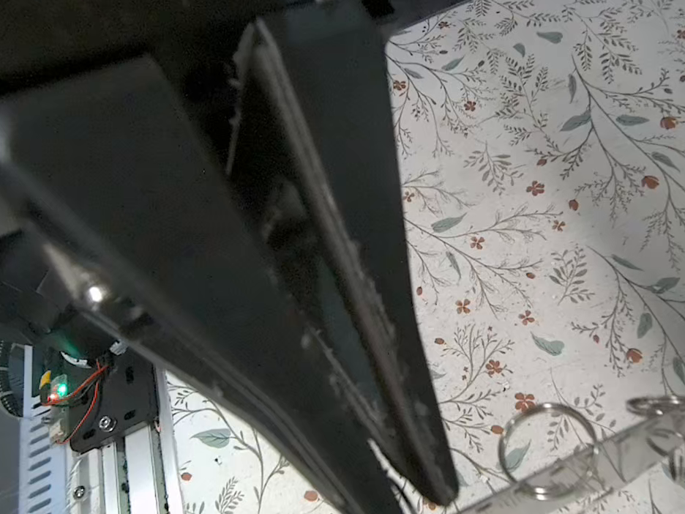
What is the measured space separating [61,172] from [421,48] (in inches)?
23.49

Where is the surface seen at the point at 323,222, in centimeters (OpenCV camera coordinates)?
(-0.2, -0.5, 7.6)

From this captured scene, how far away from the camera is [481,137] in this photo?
503mm

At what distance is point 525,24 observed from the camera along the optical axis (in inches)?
22.51

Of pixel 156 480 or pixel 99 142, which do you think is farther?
pixel 156 480

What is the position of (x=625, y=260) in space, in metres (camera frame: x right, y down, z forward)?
(0.244, 0.002, 0.388)

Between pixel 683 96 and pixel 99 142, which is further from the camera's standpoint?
pixel 683 96

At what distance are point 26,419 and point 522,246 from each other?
0.456 m

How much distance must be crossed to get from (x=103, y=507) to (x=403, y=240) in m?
0.432

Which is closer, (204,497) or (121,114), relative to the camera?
(121,114)

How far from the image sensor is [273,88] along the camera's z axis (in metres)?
0.073

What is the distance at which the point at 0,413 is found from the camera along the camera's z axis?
0.495m

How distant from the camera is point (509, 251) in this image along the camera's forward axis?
0.426 m

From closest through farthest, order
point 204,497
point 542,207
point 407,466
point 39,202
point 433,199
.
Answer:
point 39,202, point 407,466, point 204,497, point 542,207, point 433,199

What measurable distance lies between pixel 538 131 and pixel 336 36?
46.7 centimetres

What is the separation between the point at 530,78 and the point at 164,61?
53.5 cm

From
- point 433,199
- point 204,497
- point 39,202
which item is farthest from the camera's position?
point 433,199

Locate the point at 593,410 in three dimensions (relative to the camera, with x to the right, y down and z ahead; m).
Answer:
(0.188, 0.108, 0.337)

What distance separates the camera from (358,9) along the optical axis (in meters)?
0.078

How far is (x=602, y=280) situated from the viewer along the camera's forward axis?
38.6cm

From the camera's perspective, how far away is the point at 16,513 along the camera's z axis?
0.438m

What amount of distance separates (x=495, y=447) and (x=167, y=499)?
0.851ft

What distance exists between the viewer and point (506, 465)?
13.32 inches
